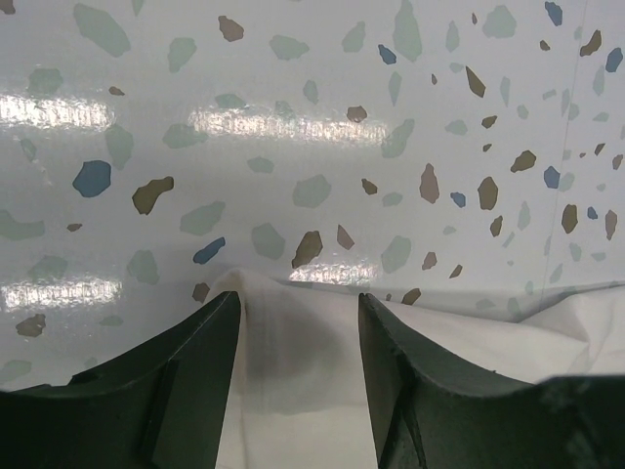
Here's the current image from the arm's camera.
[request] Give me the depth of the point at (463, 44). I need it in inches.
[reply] 7.6
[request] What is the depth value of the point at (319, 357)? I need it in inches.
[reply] 7.3
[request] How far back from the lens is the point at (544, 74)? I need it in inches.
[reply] 8.4
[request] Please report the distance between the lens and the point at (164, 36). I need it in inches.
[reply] 5.8
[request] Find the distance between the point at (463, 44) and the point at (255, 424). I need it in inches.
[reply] 8.5
